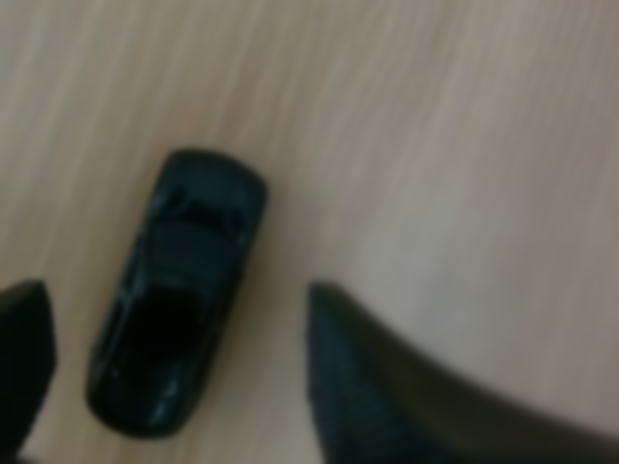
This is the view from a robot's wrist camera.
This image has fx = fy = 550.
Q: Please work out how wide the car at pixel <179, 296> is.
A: 0.027 metres
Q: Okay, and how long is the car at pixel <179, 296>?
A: 0.068 metres
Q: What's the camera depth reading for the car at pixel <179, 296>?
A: 0.124 metres
